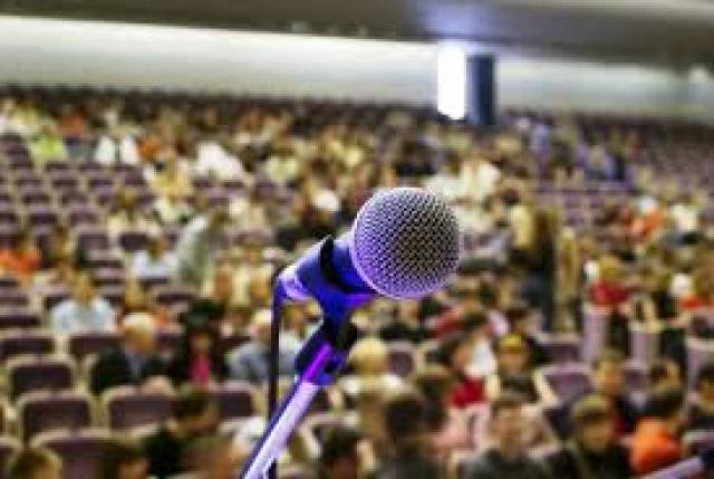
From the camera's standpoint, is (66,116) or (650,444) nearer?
(650,444)

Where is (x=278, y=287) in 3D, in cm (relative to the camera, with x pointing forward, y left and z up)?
(175, 11, -6)

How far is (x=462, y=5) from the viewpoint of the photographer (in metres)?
14.1

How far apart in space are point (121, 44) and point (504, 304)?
41.5 feet

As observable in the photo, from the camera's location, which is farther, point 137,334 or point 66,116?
point 66,116

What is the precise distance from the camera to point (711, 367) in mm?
5957

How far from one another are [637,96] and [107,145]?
12593mm

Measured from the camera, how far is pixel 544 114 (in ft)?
73.6

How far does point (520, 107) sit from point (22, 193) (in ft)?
40.2

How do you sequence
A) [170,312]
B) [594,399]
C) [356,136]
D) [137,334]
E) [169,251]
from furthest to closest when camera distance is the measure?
[356,136]
[169,251]
[170,312]
[137,334]
[594,399]

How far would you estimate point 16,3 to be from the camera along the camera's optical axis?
13680 millimetres

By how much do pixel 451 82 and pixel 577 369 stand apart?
13468 millimetres

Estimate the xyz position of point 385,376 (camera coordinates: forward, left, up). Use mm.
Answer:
(6473, -142, -685)

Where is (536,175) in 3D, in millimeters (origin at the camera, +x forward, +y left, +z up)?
(16484, -2275, 808)

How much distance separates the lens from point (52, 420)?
5.84 metres

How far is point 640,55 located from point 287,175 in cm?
626

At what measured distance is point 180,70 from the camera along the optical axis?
20125mm

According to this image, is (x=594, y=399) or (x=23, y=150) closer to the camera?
(x=594, y=399)

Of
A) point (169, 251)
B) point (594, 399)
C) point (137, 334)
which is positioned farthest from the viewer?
point (169, 251)

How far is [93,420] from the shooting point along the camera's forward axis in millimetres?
5992

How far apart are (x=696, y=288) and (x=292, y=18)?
21.5 feet

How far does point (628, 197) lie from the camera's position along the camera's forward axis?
16438 mm

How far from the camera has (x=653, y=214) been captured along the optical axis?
13.3 metres
